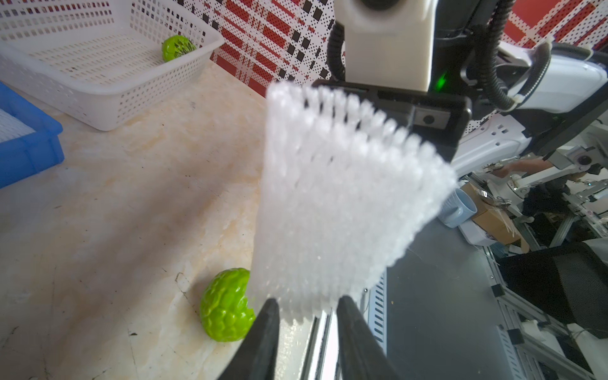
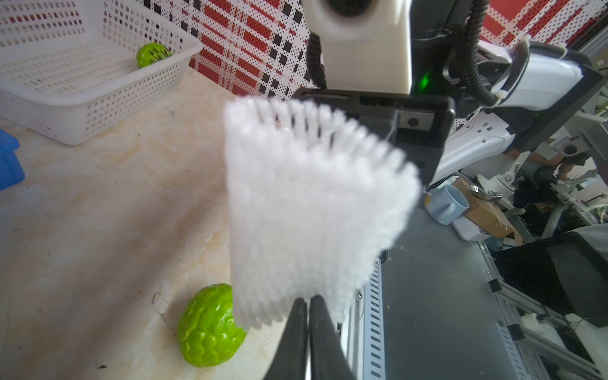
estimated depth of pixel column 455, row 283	536mm
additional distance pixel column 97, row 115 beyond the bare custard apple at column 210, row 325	98mm
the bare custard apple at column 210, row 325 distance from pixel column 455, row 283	578mm
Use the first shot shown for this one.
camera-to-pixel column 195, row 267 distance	294mm
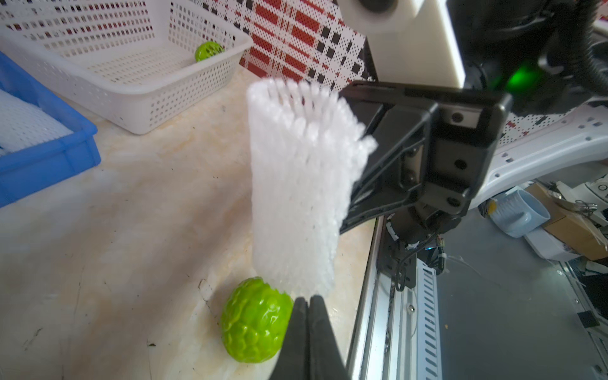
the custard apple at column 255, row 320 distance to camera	201mm
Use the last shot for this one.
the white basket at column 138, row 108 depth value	298mm
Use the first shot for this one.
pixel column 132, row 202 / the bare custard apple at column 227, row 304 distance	203mm
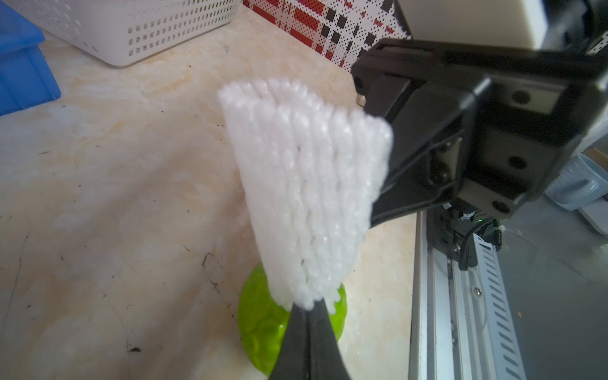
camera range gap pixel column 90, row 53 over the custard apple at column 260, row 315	131mm
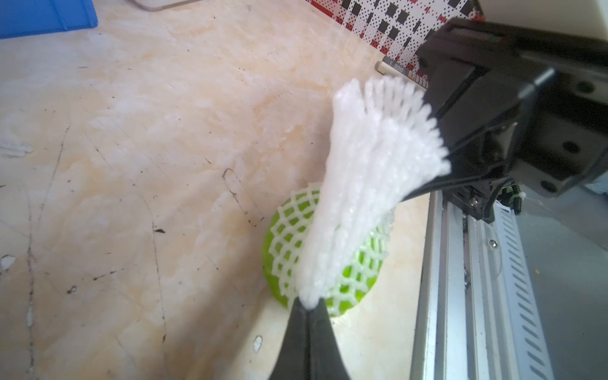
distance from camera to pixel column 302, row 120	266mm
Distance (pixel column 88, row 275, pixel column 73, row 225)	34mm
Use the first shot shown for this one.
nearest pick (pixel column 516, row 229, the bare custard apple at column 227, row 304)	The bare custard apple at column 227, row 304
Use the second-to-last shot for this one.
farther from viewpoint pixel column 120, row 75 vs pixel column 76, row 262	Pixel column 120, row 75
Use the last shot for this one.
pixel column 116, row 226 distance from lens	140mm
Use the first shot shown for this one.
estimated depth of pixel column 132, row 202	304mm
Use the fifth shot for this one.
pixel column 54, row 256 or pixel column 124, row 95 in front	Pixel column 54, row 256
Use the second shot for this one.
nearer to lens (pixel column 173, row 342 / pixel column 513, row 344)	Pixel column 173, row 342
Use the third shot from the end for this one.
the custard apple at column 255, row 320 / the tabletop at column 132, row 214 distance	211mm
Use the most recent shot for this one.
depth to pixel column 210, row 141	201mm
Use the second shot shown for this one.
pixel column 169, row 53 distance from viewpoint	460mm
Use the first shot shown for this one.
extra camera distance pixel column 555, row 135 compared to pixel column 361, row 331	240mm
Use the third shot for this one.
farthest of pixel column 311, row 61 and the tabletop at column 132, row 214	Pixel column 311, row 61
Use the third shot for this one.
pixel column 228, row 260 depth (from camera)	286mm
